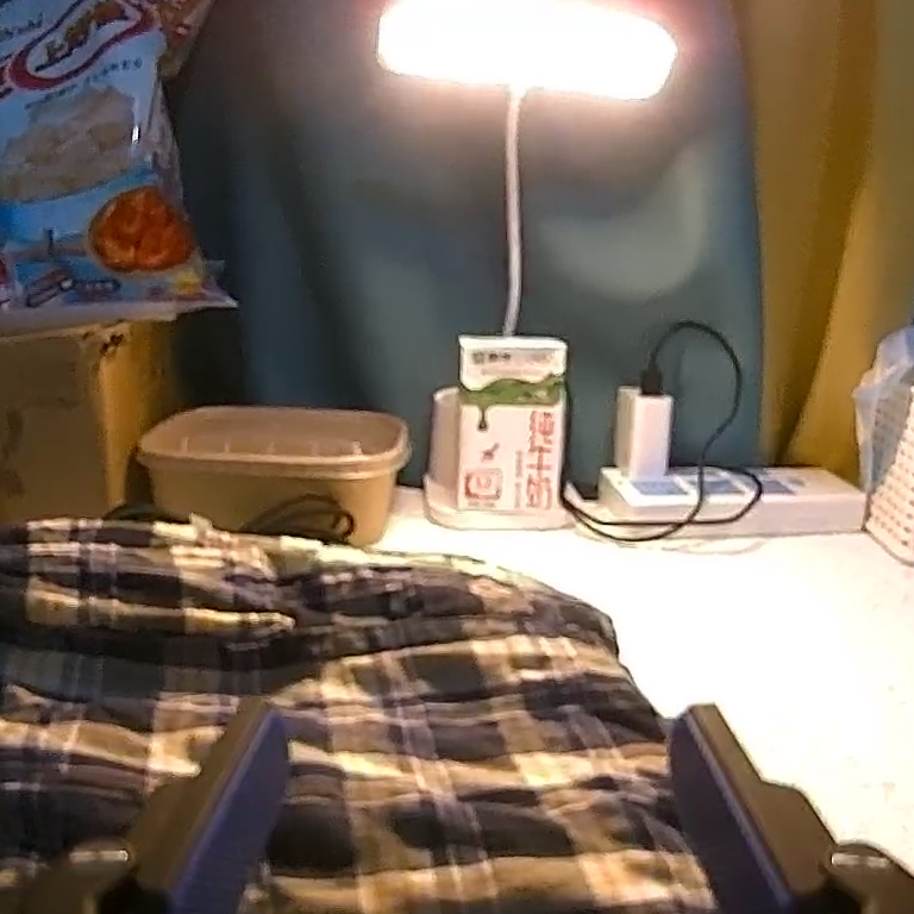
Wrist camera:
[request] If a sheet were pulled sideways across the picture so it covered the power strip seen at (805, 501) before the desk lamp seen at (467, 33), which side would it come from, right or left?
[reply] Right
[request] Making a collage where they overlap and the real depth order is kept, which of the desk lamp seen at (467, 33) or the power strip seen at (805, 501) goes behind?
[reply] The power strip
